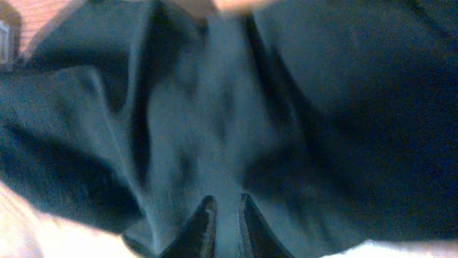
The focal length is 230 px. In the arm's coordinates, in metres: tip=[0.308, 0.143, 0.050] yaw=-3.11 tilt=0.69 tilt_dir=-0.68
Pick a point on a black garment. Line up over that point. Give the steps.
Black garment: at (285, 106)
Going straight down, the gripper lands at: (251, 198)
Error right in the image ≈ 0.014 m
Error up in the image ≈ 0.046 m
Image right, in the arm's axes = (cos(yaw), sin(yaw)) = (cos(-3.11), sin(-3.11)) = (-1.000, -0.032)
Image up, in the arm's axes = (-sin(yaw), cos(yaw)) = (0.032, -1.000)
Move = error right × image right + error up × image up = 0.014 × (-1.000, -0.032) + 0.046 × (0.032, -1.000) = (-0.013, -0.046) m
New position = tip + move = (0.308, 0.143) + (-0.013, -0.046) = (0.295, 0.097) m
Length of the move = √((-0.013)² + (-0.046)²) = 0.048 m
Lined up to begin with (within 0.02 m)? 0.048 ≥ 0.02, so no
